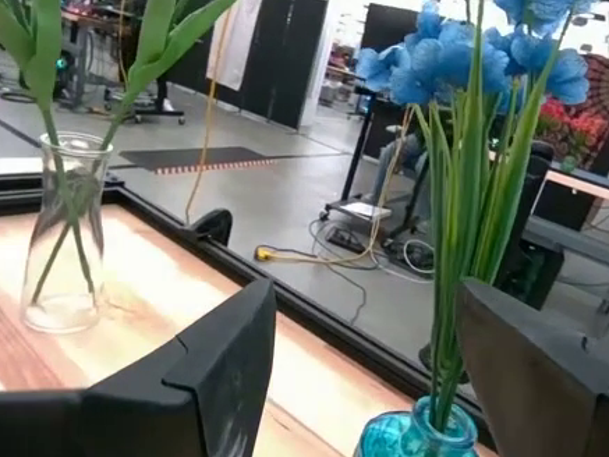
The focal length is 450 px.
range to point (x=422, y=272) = 2957 millimeters
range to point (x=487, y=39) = 190 millimeters
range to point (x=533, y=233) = 2541 millimeters
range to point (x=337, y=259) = 2850 millimeters
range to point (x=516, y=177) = 192 millimeters
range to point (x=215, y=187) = 3547 millimeters
